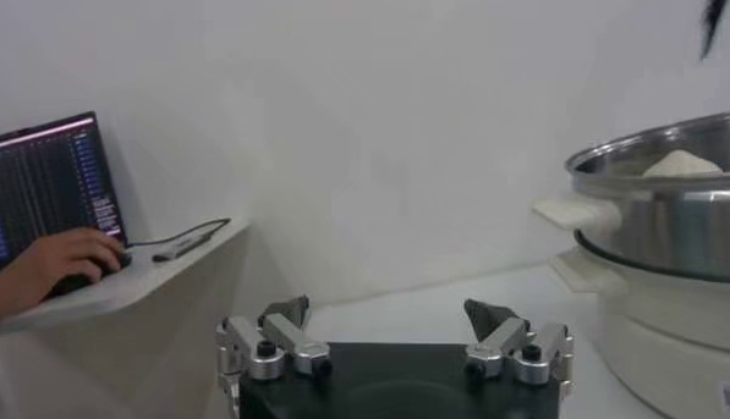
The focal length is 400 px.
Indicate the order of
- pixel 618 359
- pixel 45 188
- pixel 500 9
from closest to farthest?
1. pixel 618 359
2. pixel 500 9
3. pixel 45 188

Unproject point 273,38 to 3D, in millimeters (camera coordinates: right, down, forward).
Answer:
(-157, -292, 687)

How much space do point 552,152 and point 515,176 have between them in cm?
7.1

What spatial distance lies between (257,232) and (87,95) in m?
0.406

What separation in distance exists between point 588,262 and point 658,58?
457mm

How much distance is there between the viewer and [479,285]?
680mm

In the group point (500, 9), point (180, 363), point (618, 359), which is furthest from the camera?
point (180, 363)

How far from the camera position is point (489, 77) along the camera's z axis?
65.4 cm

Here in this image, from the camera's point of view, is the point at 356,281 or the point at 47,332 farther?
the point at 47,332

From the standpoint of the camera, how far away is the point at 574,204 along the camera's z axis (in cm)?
34.7

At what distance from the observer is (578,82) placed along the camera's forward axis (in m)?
0.639

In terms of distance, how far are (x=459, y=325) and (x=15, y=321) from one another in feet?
1.808

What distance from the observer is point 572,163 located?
1.385 ft

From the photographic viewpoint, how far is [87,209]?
0.765m

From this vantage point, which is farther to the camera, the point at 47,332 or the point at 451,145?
the point at 47,332

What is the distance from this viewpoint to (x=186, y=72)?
719mm

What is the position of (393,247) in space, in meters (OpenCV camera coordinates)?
(0.052, 0.069, 0.736)

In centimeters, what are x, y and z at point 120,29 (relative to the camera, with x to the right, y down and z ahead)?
(-43.7, -32.1, 71.8)

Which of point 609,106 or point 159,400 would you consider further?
point 159,400

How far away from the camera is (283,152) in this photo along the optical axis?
0.726 metres

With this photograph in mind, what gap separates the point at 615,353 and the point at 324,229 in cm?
49.4

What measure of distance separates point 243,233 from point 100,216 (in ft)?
0.891

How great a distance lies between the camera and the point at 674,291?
11.47 inches
